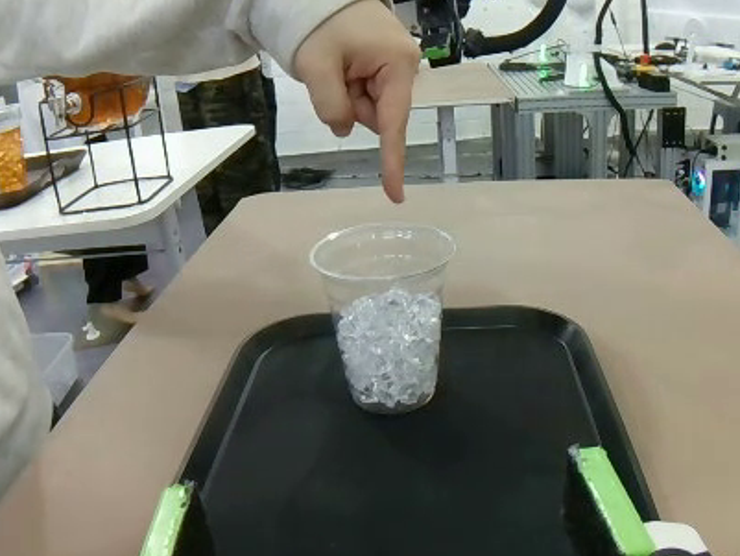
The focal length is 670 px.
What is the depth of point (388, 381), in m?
0.425
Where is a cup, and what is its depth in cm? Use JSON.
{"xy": [381, 311], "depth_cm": 40.1}
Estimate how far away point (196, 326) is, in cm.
57.0
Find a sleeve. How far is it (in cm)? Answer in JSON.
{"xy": [39, 4], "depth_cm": 40.5}
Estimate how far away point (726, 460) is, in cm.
36.4
